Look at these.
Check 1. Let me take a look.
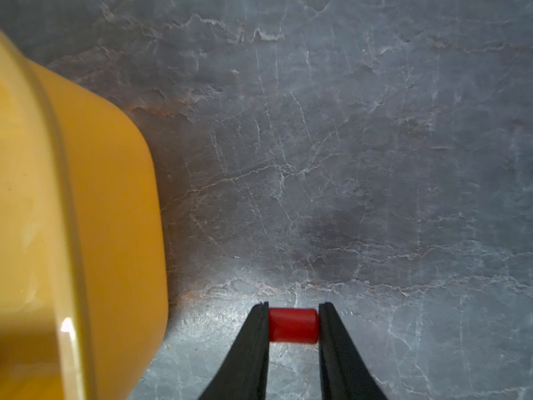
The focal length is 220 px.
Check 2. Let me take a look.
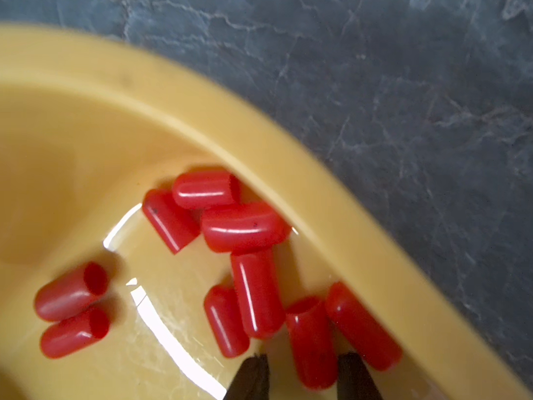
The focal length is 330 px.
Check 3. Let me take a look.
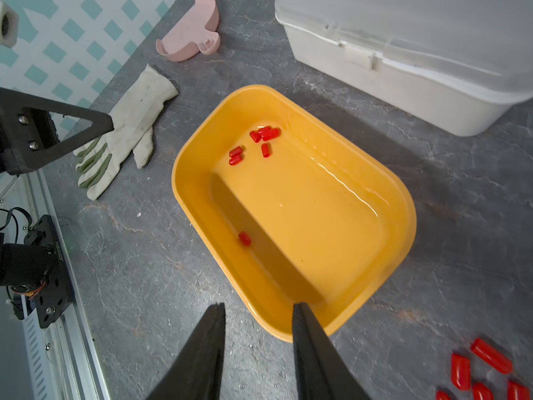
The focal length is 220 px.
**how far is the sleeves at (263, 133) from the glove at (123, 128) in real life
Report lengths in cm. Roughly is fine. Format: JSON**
{"estimate_cm": 31}

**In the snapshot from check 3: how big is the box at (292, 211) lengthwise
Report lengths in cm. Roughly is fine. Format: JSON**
{"estimate_cm": 25}

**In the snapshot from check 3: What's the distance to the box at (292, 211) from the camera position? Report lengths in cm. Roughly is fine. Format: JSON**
{"estimate_cm": 27}

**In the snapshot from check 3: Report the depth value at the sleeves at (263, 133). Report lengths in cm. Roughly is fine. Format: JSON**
{"estimate_cm": 31}

